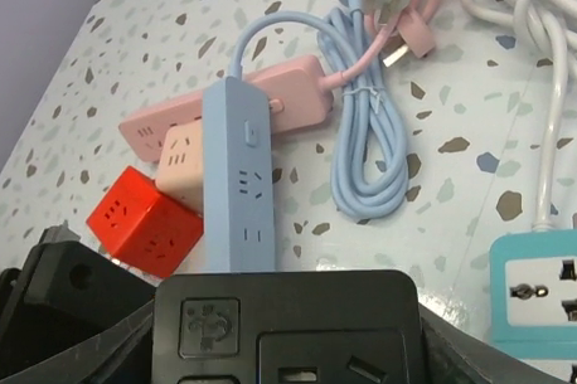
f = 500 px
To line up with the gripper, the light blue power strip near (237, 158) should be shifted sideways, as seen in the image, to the right.
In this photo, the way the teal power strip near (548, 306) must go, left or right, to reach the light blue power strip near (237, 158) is left.
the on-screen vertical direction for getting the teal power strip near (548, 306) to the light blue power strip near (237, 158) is up
